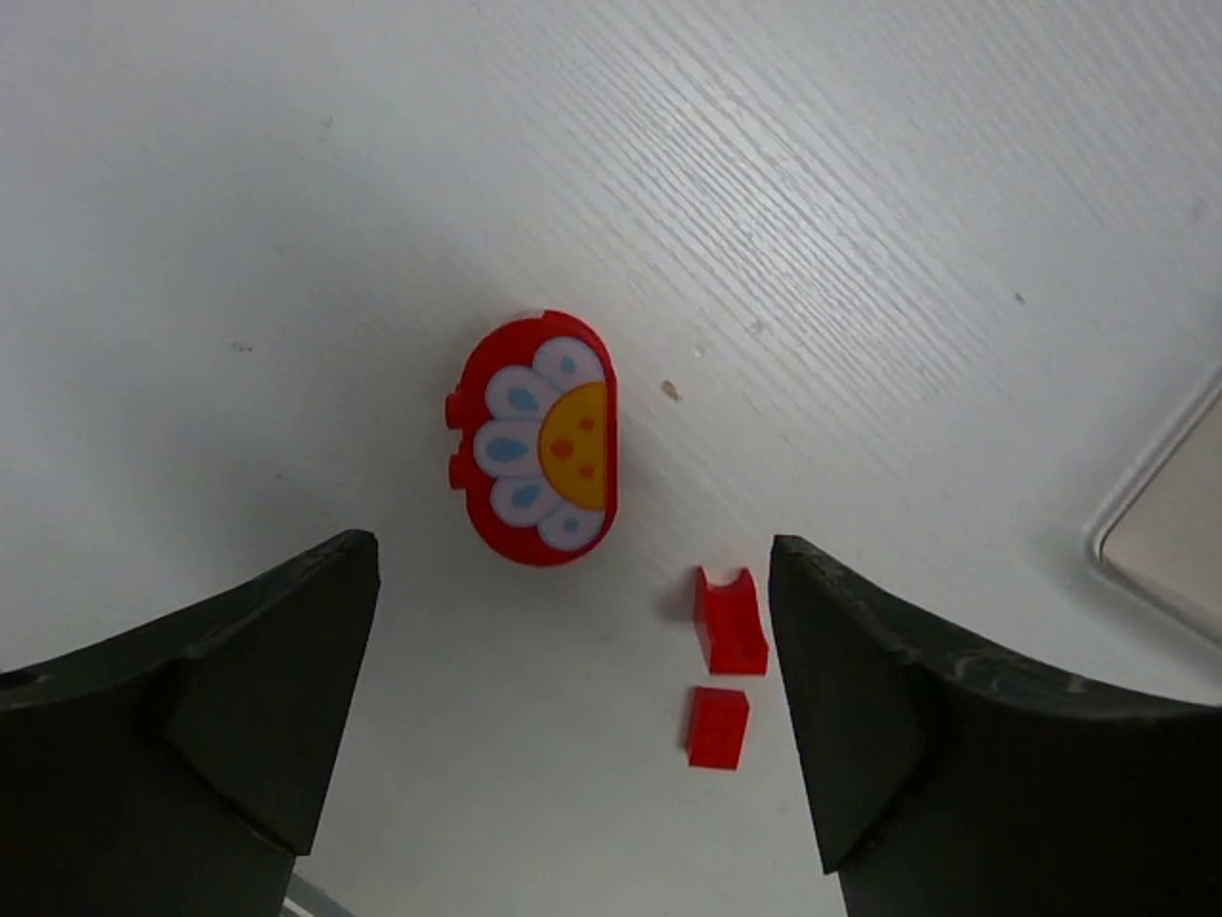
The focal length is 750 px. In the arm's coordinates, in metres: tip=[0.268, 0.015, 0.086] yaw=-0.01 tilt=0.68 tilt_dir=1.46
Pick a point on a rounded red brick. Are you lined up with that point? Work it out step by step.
Rounded red brick: pixel (539, 438)
Going straight down, the gripper lands at: (564, 499)
Offset right in the image ≈ -0.006 m
Offset up in the image ≈ 0.016 m
Image right, in the arm's axes = (cos(yaw), sin(yaw)) = (cos(-0.01), sin(-0.01)) = (1.000, -0.010)
Image up, in the arm's axes = (-sin(yaw), cos(yaw)) = (0.010, 1.000)
Move = offset right * image right + offset up * image up = -0.006 * (1.000, -0.010) + 0.016 * (0.010, 1.000) = (-0.006, 0.016) m
New position = tip + move = (0.268, 0.015) + (-0.006, 0.016) = (0.262, 0.031) m
Length of the move = sqrt((-0.006)^2 + 0.016^2) = 0.017 m
Lined up (within 0.02 m)? 0.017 < 0.02, so yes
